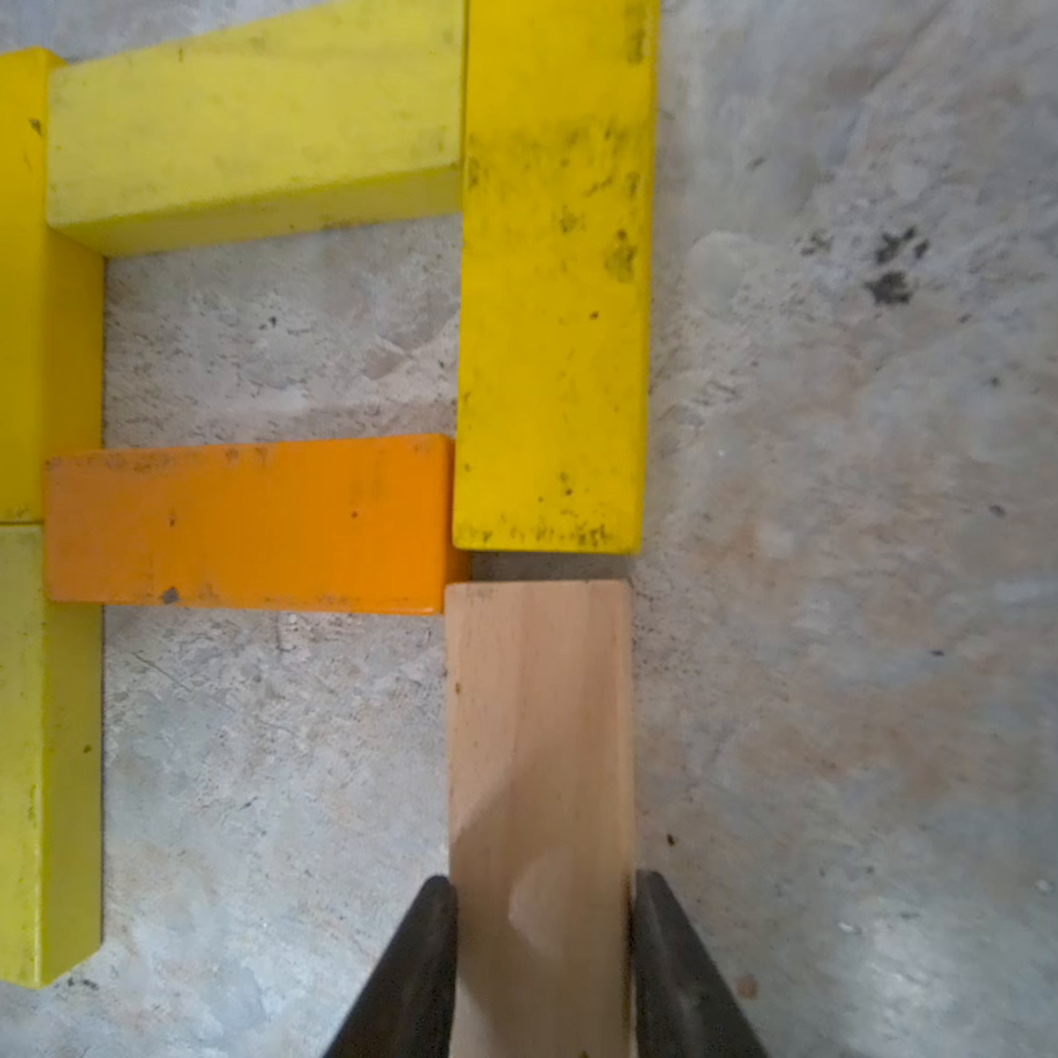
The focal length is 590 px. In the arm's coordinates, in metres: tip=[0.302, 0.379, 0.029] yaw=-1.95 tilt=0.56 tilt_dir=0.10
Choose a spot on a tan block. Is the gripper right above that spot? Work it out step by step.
Tan block: at (538, 715)
Spot straight below the gripper: (539, 899)
Offset right in the image ≈ 0.001 m
Offset up in the image ≈ 0.028 m
Image right, in the arm's axes = (cos(yaw), sin(yaw)) = (cos(-1.95), sin(-1.95)) = (-0.370, -0.929)
Image up, in the arm's axes = (-sin(yaw), cos(yaw)) = (0.929, -0.370)
Move = offset right · image right + offset up · image up = 0.001 · (-0.370, -0.929) + 0.028 · (0.929, -0.370) = (0.026, -0.011) m
New position = tip + move = (0.302, 0.379) + (0.026, -0.011) = (0.328, 0.368) m
Distance to move = √(0.026² + (-0.011)²) = 0.028 m
Lined up (within 0.02 m)? 0.028 ≥ 0.02, so no
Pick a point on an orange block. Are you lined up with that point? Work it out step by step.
Orange block: at (247, 521)
Spot straight below the gripper: (539, 899)
Offset right in the image ≈ -0.055 m
Offset up in the image ≈ 0.058 m
Image right, in the arm's axes = (cos(yaw), sin(yaw)) = (cos(-1.95), sin(-1.95)) = (-0.370, -0.929)
Image up, in the arm's axes = (-sin(yaw), cos(yaw)) = (0.929, -0.370)
Move = offset right · image right + offset up · image up = -0.055 · (-0.370, -0.929) + 0.058 · (0.929, -0.370) = (0.074, 0.030) m
New position = tip + move = (0.302, 0.379) + (0.074, 0.030) = (0.376, 0.409) m
Distance to move = √(0.074² + 0.030²) = 0.080 m
Lined up (within 0.02 m)? 0.080 ≥ 0.02, so no
